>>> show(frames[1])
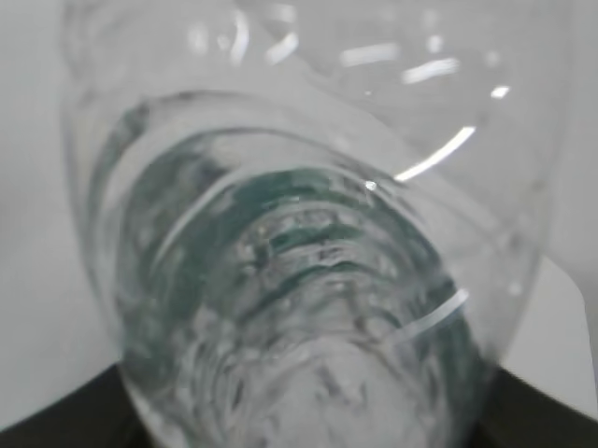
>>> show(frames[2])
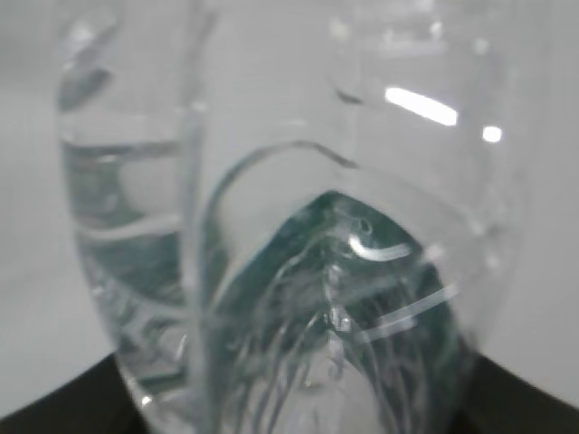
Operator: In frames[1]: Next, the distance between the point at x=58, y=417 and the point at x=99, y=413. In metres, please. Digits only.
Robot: 0.006
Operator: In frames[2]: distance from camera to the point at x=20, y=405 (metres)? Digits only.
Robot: 0.218
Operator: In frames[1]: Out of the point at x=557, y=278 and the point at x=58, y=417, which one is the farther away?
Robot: point at x=557, y=278
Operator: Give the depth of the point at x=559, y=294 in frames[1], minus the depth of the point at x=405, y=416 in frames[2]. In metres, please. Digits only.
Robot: 0.381
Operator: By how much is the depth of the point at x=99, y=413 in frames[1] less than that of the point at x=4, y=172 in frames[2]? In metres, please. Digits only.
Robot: 0.127
